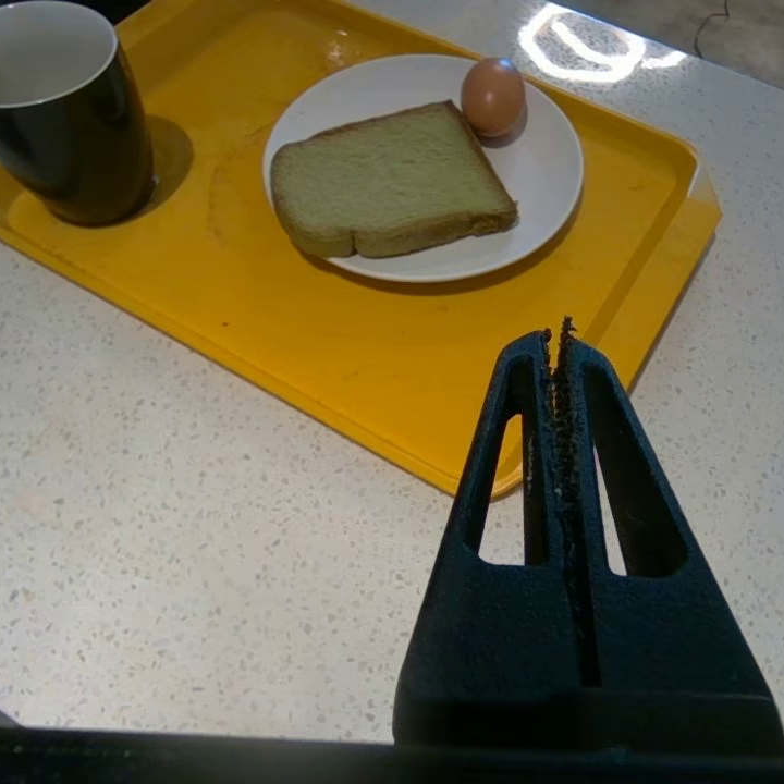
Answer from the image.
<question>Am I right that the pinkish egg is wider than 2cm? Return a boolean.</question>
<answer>true</answer>
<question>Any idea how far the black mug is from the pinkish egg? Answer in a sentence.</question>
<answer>That's roughly 25.2cm.</answer>
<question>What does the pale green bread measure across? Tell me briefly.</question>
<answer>Maybe 13.5cm.</answer>
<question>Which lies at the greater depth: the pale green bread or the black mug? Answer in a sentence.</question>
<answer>The pale green bread is the farther one.</answer>
